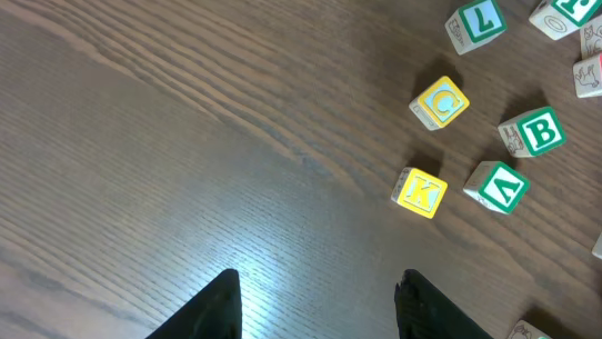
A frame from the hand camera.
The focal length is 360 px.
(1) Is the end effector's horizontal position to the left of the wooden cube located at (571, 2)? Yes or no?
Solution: Yes
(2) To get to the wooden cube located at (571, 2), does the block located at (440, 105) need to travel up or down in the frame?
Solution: up
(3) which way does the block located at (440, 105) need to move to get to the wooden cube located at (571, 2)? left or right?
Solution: right
